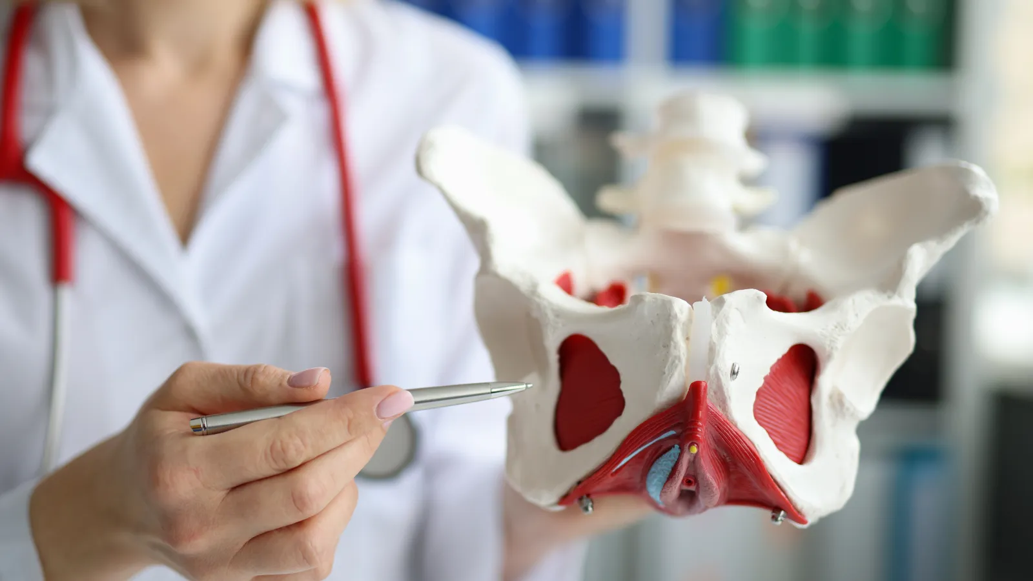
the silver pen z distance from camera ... 51.7 cm.
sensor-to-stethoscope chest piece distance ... 69.5 cm.
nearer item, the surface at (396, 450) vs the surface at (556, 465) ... The surface at (556, 465).
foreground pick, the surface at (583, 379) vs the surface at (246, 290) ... The surface at (583, 379).
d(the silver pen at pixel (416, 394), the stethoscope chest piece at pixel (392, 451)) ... 18.6 cm.
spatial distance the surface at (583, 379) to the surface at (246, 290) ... 26.5 cm.
